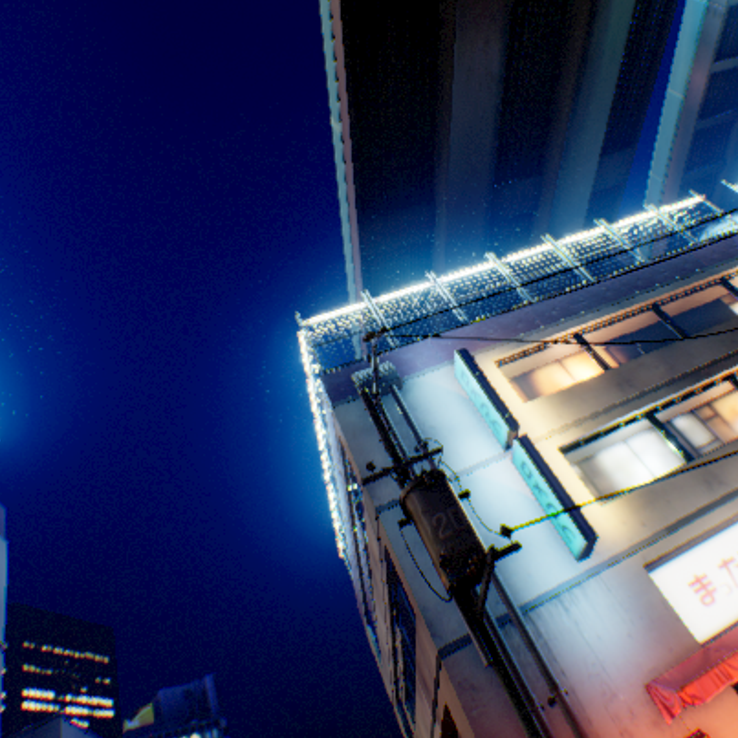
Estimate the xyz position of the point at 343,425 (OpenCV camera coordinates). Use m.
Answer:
(-0.53, 1.25, 14.65)

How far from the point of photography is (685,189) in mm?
35300

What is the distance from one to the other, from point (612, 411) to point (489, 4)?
17110 mm

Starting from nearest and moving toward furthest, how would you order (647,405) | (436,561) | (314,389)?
(436,561) < (647,405) < (314,389)

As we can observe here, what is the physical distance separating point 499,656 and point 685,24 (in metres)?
33.5

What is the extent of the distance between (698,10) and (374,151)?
1913 cm

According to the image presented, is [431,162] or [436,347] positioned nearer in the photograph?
[436,347]

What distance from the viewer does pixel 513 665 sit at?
35.6 ft

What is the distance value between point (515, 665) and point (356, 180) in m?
21.6

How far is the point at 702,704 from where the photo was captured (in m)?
10.6

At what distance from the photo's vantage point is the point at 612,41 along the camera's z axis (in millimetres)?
24474

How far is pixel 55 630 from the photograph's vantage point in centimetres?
7726

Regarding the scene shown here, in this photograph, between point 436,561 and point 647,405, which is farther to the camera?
point 647,405

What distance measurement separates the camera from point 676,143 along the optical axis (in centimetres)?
3266

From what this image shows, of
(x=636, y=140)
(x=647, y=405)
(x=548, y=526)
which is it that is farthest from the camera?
(x=636, y=140)

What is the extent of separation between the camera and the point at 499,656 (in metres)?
8.97

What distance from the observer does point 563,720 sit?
34.8 feet

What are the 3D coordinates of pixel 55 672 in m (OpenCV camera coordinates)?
(-34.02, 32.64, 74.43)

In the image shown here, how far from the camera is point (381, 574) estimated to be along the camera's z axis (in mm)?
15888

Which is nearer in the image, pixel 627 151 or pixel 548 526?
pixel 548 526

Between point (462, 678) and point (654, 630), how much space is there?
3698 mm

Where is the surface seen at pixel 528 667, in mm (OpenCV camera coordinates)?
(2922, 5203, 11151)

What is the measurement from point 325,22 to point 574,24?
11.4 metres
